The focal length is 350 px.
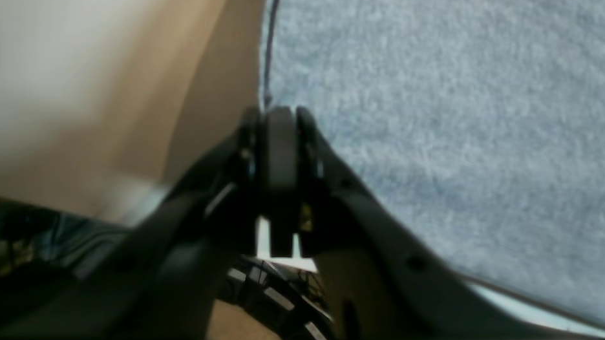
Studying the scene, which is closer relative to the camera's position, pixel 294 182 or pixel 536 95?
pixel 294 182

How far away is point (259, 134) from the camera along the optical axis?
0.354 ft

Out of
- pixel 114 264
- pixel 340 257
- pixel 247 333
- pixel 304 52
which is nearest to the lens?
pixel 114 264

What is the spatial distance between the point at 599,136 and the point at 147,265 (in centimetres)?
26.0

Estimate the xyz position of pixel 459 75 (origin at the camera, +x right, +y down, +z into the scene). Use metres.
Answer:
(0.085, -0.051, 0.195)

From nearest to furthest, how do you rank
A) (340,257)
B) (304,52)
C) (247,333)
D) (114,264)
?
1. (114,264)
2. (340,257)
3. (304,52)
4. (247,333)

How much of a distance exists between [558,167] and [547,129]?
22 mm

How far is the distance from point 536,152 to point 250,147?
18.0 cm

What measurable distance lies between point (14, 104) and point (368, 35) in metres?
0.187

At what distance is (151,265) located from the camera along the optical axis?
0.203ft

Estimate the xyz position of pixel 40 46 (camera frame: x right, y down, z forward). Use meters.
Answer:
(-0.138, -0.065, 0.170)

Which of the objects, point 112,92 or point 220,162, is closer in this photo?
point 220,162

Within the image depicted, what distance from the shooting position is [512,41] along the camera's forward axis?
205mm

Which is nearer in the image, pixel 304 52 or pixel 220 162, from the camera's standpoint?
pixel 220 162

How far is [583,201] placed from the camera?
0.213 meters

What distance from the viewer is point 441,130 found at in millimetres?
190

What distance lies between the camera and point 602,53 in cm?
23.0

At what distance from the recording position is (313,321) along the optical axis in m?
0.853

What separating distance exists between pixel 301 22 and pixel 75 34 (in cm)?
12.0

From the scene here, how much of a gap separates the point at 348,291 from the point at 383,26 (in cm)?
14.7

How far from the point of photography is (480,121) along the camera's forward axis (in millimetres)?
198

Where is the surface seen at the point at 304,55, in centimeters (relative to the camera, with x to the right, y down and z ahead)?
(0.1, -5.6, 16.9)

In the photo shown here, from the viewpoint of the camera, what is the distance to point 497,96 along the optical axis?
0.202 meters
